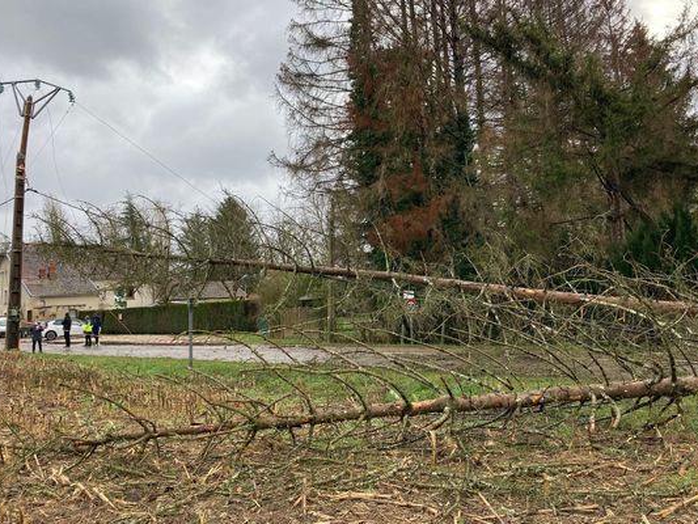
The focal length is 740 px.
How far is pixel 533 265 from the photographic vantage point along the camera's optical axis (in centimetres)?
815

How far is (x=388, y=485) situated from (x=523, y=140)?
43.9ft

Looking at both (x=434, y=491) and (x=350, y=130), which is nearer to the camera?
(x=434, y=491)

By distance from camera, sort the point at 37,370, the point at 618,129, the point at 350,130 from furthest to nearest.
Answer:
the point at 350,130, the point at 618,129, the point at 37,370

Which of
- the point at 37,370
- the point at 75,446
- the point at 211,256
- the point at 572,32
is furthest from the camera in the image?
the point at 572,32

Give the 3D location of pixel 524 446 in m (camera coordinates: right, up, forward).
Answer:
(1.07, -1.12, 4.48)

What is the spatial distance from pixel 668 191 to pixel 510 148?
135 inches

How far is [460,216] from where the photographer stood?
64.7 feet

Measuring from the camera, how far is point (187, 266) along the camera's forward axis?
25.5ft

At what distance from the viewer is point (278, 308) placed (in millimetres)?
7561

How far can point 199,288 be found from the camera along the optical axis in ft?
26.7

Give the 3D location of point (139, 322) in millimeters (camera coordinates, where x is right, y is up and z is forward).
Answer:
(-11888, -3455, 41878)

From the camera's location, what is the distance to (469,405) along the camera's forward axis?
12.9ft

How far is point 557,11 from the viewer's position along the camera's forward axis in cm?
1799

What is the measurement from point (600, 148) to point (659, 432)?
10687 mm

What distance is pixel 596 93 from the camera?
46.5 feet

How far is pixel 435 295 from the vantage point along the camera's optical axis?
7716 millimetres

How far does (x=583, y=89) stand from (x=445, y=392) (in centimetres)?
1177

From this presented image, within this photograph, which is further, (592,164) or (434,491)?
(592,164)

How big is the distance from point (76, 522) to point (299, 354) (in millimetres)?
8552

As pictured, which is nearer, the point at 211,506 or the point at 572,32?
the point at 211,506

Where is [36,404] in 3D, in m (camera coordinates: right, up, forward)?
(-3.16, -1.43, 7.45)

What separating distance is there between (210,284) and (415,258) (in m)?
12.5
